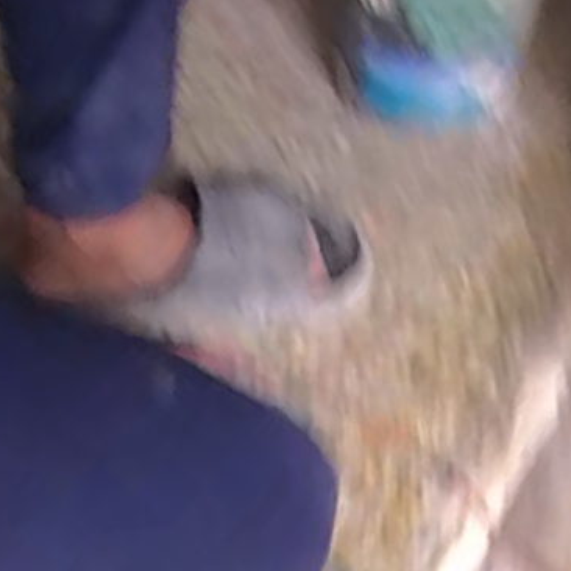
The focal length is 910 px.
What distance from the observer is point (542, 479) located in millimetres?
644

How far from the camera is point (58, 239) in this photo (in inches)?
25.59

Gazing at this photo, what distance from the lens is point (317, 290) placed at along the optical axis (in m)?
0.699

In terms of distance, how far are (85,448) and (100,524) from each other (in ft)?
0.098

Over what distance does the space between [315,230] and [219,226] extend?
8.2 centimetres

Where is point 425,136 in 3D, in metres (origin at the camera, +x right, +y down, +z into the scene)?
(0.122, -0.130, 0.792)

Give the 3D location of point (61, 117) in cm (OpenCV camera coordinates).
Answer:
(-13.1, -9.8, 55.0)

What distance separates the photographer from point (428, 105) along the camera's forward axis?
2.511 ft

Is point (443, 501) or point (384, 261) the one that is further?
point (384, 261)

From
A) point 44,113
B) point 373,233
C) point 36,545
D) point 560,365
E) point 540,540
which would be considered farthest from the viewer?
point 373,233

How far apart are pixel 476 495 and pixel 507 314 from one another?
159 mm

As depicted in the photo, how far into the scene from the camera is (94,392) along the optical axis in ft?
1.221

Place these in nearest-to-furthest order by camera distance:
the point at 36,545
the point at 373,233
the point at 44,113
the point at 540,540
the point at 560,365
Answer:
the point at 36,545
the point at 44,113
the point at 540,540
the point at 560,365
the point at 373,233

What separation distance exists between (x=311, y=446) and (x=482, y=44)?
432mm

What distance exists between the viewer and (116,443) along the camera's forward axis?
36.0 cm

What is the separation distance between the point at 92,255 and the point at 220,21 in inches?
13.58

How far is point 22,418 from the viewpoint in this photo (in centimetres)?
35.5

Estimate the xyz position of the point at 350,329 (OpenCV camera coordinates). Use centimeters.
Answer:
(5.1, 3.5, 71.4)

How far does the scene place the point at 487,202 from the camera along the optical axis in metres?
0.788

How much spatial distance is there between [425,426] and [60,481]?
37.9 cm

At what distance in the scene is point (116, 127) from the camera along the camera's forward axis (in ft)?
1.845

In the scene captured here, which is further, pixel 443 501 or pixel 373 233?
pixel 373 233

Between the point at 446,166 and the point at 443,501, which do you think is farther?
the point at 446,166
